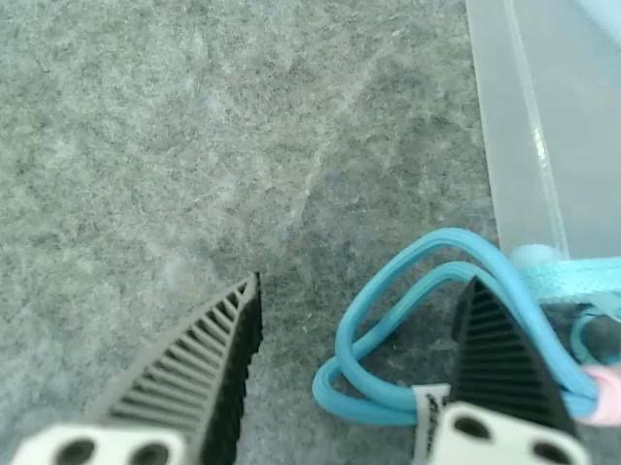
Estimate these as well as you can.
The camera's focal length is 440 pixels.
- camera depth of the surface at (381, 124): 0.185 meters
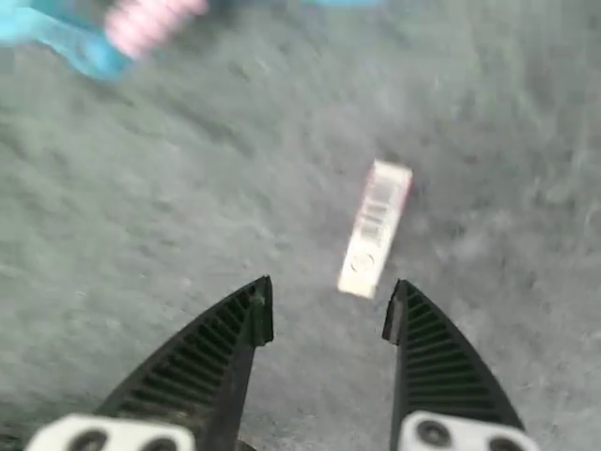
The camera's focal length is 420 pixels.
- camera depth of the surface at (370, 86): 0.177 meters
